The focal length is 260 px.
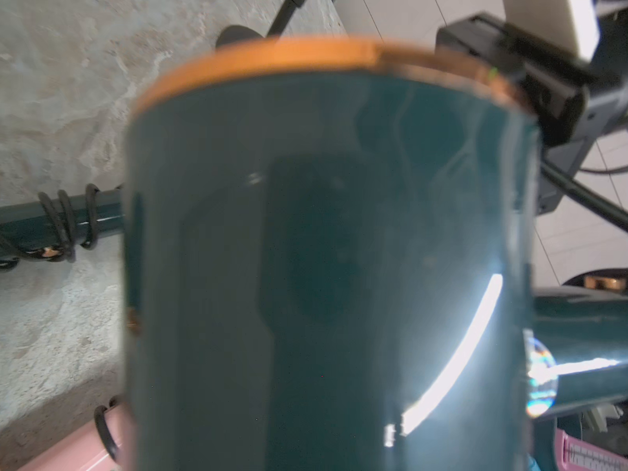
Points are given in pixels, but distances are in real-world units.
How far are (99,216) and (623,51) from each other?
332 millimetres

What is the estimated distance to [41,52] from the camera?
251 mm

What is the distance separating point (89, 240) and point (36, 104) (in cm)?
12.8

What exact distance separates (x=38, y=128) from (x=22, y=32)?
85 millimetres

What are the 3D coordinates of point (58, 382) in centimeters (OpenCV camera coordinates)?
(-18.5, 10.0, 19.6)

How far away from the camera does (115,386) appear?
0.701 feet

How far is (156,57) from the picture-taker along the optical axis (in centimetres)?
31.7

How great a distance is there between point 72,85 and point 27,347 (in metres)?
0.214

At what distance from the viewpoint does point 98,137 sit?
0.848 feet

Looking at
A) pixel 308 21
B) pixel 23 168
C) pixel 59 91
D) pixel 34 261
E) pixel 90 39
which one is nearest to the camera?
pixel 34 261

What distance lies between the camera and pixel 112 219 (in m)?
0.215

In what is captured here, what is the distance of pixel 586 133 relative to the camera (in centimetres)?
12.5

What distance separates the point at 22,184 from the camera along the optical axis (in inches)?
8.58

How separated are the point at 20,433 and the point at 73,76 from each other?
0.275 m

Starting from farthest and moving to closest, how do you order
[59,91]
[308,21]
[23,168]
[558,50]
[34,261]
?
[308,21] > [59,91] > [23,168] > [34,261] > [558,50]

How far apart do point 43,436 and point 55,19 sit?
33.4 cm

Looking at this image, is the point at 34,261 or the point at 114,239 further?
the point at 114,239

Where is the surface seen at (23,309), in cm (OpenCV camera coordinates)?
(-20.9, 5.0, 19.8)

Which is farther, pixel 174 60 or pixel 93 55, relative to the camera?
pixel 174 60

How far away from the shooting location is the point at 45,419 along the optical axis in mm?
187

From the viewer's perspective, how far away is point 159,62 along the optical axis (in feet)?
1.038

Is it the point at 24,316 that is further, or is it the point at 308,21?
the point at 308,21

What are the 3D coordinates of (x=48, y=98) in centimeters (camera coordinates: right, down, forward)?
(-22.9, -11.1, 24.4)
